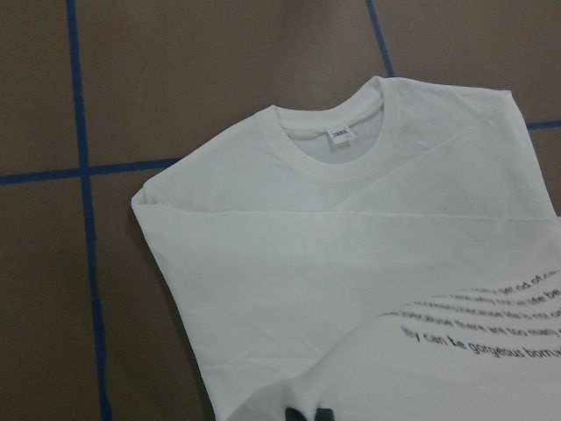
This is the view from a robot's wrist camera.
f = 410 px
Question: What distance separates pixel 415,100 from the camera?
Answer: ~0.513m

Question: How far away from the viewer does pixel 20,179 sit?
Answer: ~0.426m

Question: What distance is pixel 240,36 from the camera at?
Answer: ~0.524m

Question: From the viewpoint of this shot, is pixel 108,194 under 0.9m away? Answer yes or no.
Answer: Yes

